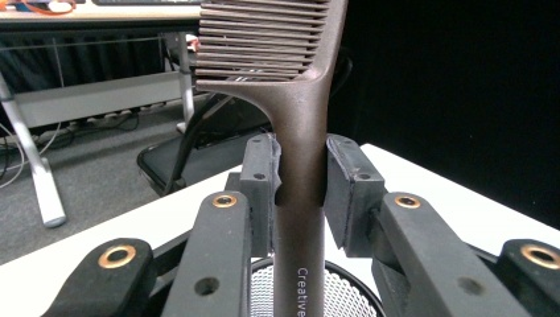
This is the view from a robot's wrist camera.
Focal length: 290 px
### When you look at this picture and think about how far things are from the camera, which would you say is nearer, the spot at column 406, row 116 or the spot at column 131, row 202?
spot at column 406, row 116

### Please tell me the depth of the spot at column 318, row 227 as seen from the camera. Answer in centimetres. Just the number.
10.5

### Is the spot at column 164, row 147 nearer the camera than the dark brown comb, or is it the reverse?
dark brown comb

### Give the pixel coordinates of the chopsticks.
Chopsticks not found

